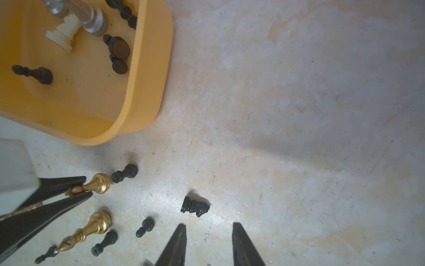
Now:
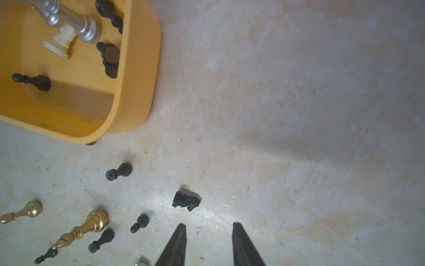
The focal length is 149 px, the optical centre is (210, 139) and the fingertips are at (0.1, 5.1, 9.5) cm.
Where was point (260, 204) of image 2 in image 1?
[272, 213]
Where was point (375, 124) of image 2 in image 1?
[402, 134]
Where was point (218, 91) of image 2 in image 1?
[233, 92]
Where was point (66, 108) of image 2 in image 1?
[69, 104]
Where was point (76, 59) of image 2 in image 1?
[80, 52]
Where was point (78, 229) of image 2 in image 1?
[81, 232]
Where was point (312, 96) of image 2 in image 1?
[335, 102]
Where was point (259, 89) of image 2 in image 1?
[277, 93]
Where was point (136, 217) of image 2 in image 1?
[141, 220]
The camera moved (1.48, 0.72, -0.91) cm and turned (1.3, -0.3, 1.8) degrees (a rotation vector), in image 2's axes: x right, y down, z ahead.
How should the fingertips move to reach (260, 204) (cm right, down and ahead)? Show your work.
Match in image 1: (272, 213)
Lens distortion: small
With the camera's turn undone = (272, 213) rotated by (-1.3, 0.3, -1.8) degrees = (276, 215)
Shift in x = 276 − 260 = 16 px
Pixels from centre = 276 − 210 = 66 px
Depth = (focal length × move right − pixels from centre × move ahead) ÷ shift = (149 × 1.48 − 66 × (-0.91)) ÷ 16 = (220.52 − (-60.06)) ÷ 16 = 280.58 ÷ 16 = 17.5 cm
Right of the camera ≈ 5.9 cm
Down from the camera ≈ 7.2 cm
Offset = (right, down, depth) − fingertips = (5.9, 7.2, 17.5) − (0.1, 5.1, 9.5) = (5.8, 2.1, 8.0) cm
Between the fingers? no
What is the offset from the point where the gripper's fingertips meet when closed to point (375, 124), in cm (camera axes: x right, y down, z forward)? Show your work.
Match in image 1: (402, 134)
Lens distortion: small
With the camera's turn undone = (402, 134) rotated by (-1.3, 0.3, -1.8) degrees = (404, 131)
Shift in x = 404 − 375 = 29 px
Pixels from centre = 404 − 210 = 194 px
Depth = (focal length × move right − pixels from centre × move ahead) ÷ shift = (149 × 1.48 − 194 × (-0.91)) ÷ 29 = (220.52 − (-176.54)) ÷ 29 = 397.06 ÷ 29 = 13.7 cm
Right of the camera ≈ 15.3 cm
Down from the camera ≈ -1.3 cm
Offset = (right, down, depth) − fingertips = (15.3, -1.3, 13.7) − (0.1, 5.1, 9.5) = (15.2, -6.4, 4.2) cm
Between the fingers? no
